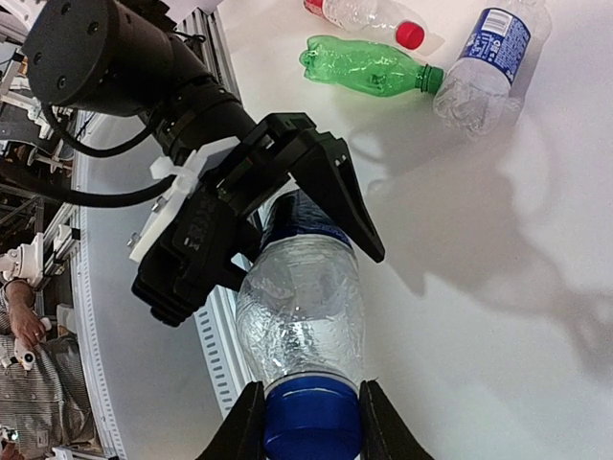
Is the blue label at (484, 53) more than 34 cm from where the picture was taken? (Y/N) N
Which is nearer in depth, the spot at pixel (278, 80) or the spot at pixel (423, 89)? Reply in plain English. I'd say the spot at pixel (423, 89).
Using depth, how far is the red cap at (410, 35) from the blue label at (484, 53) in cm? Reply in plain English. The distance is about 9 cm.
What's the camera's distance to the spot at pixel (367, 376) in cm? Reply in plain English. About 30 cm.
What depth would a depth sensor at the camera report for the spot at pixel (567, 328) in cm? Reply in plain English. It's 22 cm away.
How distant is the spot at pixel (551, 69) from the spot at pixel (526, 297) in cm? Reply in plain English. Straight line: 24 cm.
Can you tell if the spot at pixel (454, 232) is closer to the camera than the spot at pixel (526, 297)? (Y/N) N
